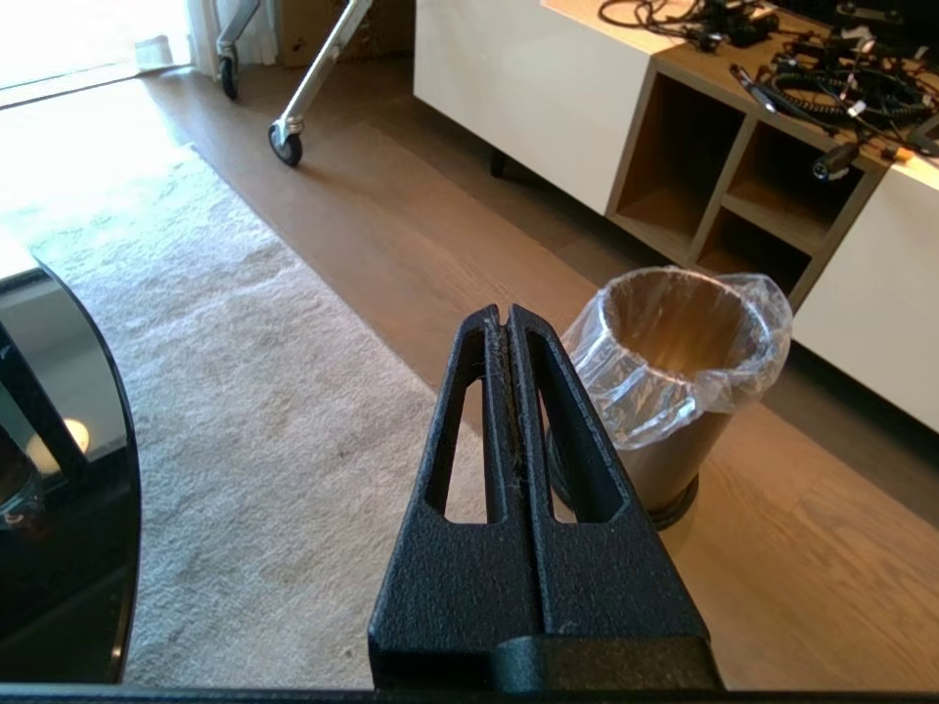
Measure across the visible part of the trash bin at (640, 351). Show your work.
True size ~ 20.0 cm
Opposite edges: (582, 312), (730, 414)
Size in pixels = sqrt((730 - 582)**2 + (414 - 312)**2) = 180 px
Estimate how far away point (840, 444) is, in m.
1.021
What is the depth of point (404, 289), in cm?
121.8
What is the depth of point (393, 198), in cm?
141.9
